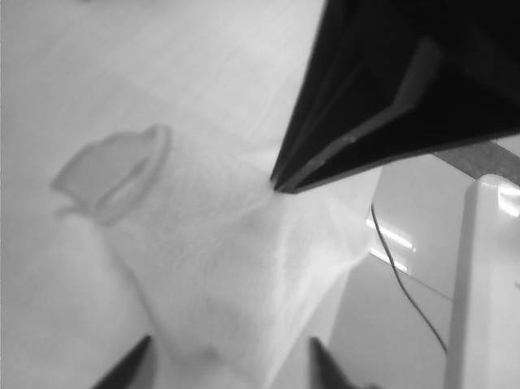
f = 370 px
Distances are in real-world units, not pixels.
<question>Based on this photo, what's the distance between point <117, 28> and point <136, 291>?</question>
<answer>approximately 244 mm</answer>
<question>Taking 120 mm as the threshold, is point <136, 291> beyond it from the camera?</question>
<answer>yep</answer>
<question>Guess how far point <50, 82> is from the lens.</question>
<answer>approximately 290 mm</answer>
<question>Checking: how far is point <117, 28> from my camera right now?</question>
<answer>approximately 339 mm</answer>
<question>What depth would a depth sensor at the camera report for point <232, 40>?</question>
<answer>approximately 379 mm</answer>
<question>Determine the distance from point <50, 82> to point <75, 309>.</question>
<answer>approximately 181 mm</answer>
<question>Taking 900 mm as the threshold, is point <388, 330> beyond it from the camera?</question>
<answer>yep</answer>
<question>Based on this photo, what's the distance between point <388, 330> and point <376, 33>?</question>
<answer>approximately 1208 mm</answer>
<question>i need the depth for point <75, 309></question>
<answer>approximately 218 mm</answer>
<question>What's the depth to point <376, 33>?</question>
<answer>approximately 88 mm</answer>
